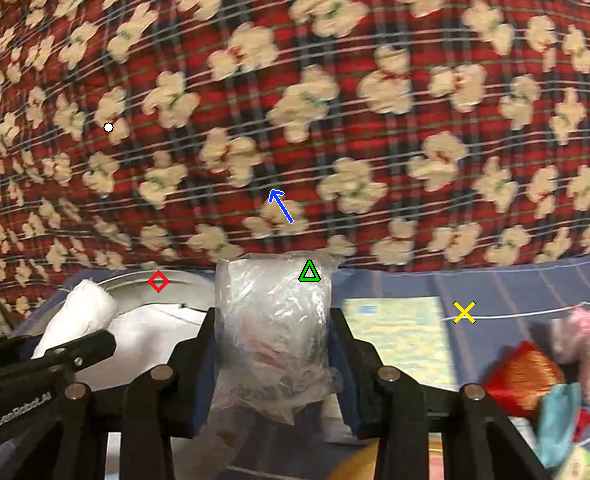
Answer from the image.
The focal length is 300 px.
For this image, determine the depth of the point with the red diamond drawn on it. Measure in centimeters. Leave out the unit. 34.0
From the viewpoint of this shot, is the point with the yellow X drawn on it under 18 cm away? No
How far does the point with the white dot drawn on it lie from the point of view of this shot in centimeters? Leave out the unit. 32.3
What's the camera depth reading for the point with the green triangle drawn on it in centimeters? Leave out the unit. 11.6
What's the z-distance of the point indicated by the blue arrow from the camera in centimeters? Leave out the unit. 35.3
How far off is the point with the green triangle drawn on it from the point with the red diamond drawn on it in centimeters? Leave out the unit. 28.6
